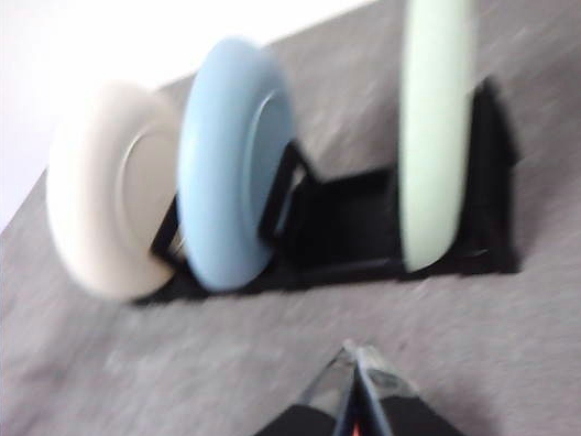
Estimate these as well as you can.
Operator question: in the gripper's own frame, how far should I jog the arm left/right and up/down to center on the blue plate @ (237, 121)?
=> left by 0.075 m and up by 0.042 m
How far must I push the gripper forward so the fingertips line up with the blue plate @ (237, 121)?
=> 0.208 m
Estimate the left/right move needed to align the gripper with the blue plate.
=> left by 0.075 m
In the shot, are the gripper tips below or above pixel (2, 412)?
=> above
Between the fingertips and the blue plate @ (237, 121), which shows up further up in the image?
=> the blue plate @ (237, 121)
